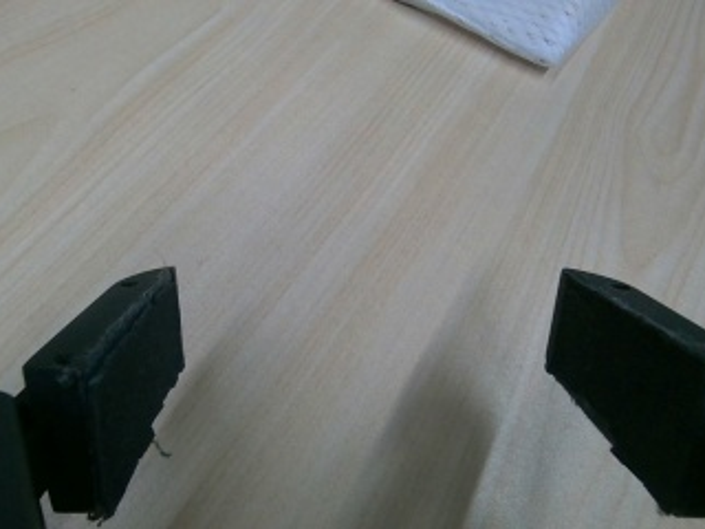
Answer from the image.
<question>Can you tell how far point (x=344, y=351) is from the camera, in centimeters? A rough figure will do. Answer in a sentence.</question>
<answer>The camera is separated from point (x=344, y=351) by 12 cm.</answer>
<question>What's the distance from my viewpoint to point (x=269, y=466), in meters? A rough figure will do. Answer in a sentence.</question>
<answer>The distance from the camera to point (x=269, y=466) is 0.10 m.</answer>
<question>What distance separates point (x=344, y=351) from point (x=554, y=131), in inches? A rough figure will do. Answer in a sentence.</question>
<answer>A string stretched from point (x=344, y=351) to point (x=554, y=131) would measure 4 in.</answer>
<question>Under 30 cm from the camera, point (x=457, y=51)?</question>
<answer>Yes</answer>
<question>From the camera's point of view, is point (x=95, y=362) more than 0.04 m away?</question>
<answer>Yes</answer>
